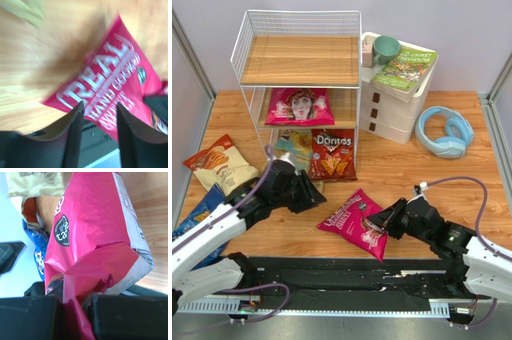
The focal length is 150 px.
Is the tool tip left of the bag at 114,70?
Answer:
yes
